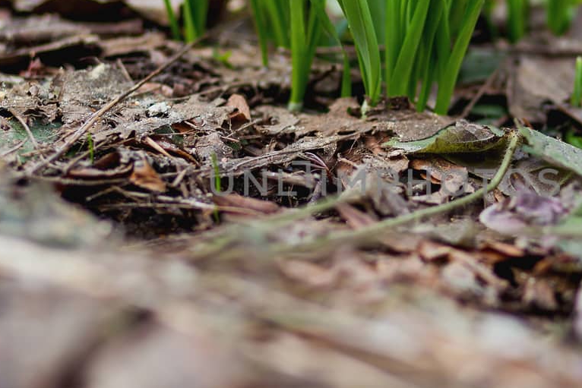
Could you tell me the width of the dry stick seen at (x=403, y=218)? 0.3 centimeters or so.
Compute the depth of the dry stick seen at (x=403, y=218) in camera coordinates. 32.8 centimeters or so.
